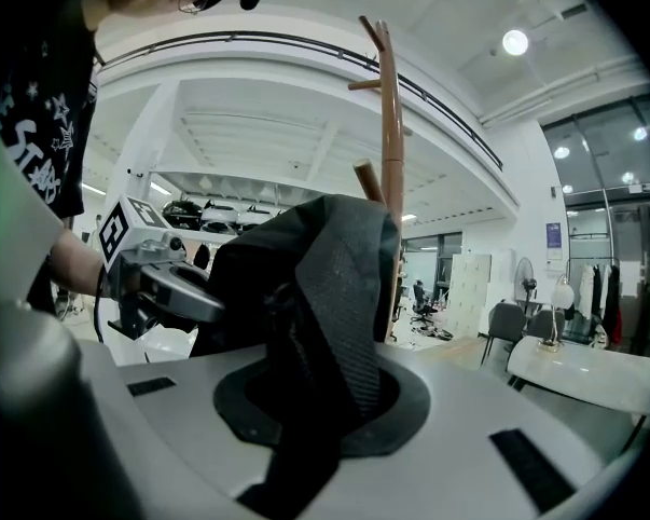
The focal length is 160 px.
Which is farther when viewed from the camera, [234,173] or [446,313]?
[446,313]

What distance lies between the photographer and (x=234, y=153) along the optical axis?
2.126 meters

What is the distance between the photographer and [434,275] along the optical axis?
156.62 inches

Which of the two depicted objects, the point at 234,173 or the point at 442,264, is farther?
the point at 442,264

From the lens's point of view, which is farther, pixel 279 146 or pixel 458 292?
pixel 458 292

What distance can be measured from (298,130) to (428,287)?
4.665m

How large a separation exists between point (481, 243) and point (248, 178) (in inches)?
176.18

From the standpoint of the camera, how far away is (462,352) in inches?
72.21

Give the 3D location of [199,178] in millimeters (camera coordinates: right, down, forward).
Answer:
(-920, -589, 956)

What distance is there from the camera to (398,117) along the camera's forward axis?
7.41 inches

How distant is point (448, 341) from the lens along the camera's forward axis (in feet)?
8.507

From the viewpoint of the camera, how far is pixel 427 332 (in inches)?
119.58

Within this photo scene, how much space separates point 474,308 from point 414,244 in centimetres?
233.1

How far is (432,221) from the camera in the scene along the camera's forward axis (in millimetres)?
3999

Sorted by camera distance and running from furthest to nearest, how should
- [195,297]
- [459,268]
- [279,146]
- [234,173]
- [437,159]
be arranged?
[459,268]
[279,146]
[437,159]
[234,173]
[195,297]

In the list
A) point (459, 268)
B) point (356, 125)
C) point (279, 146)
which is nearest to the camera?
point (356, 125)

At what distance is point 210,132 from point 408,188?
3.310 meters

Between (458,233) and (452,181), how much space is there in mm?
2066

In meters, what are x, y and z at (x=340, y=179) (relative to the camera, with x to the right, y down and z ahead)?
(0.261, -1.418, 2.690)

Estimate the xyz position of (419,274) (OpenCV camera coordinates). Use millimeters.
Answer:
(2671, 421, 4196)

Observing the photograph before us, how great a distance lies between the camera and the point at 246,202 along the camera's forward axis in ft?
4.829

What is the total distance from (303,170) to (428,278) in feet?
13.607

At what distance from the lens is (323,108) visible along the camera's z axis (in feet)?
4.183
